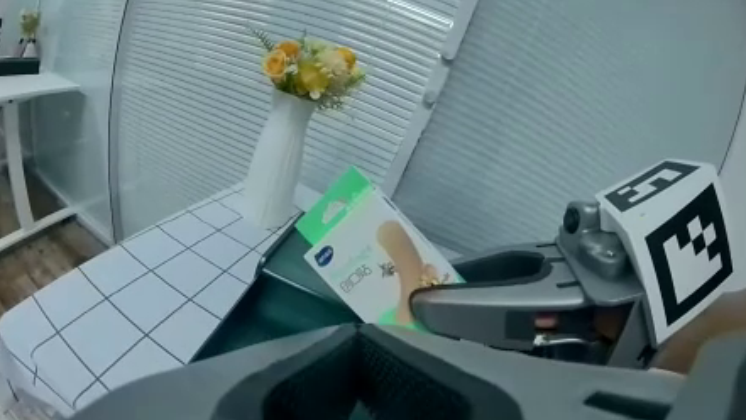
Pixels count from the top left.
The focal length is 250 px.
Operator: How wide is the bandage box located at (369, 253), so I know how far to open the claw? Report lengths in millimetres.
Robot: Looks like 92 millimetres.
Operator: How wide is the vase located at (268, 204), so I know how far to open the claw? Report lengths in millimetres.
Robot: Looks like 77 millimetres.
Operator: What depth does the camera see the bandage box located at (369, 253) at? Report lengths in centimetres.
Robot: Close to 16.7 centimetres.
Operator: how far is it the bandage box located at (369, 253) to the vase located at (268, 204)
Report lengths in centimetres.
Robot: approx 31.0 centimetres
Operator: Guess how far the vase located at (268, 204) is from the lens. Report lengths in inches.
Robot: It's 17.0 inches away.
